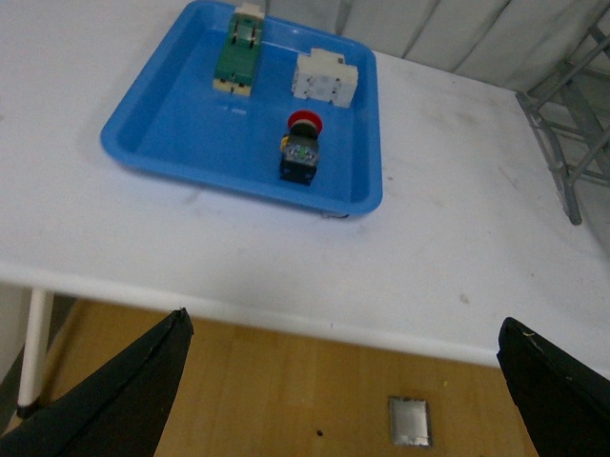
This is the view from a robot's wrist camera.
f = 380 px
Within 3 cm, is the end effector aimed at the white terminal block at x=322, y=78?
Yep
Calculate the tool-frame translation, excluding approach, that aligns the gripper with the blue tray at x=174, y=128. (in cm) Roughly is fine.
Left 14 cm / down 3 cm
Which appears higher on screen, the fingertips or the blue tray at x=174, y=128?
The blue tray at x=174, y=128
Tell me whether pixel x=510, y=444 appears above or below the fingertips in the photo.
Below
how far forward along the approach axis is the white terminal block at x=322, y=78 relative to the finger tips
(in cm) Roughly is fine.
Around 41 cm
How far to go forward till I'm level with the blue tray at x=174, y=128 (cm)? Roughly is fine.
Around 32 cm
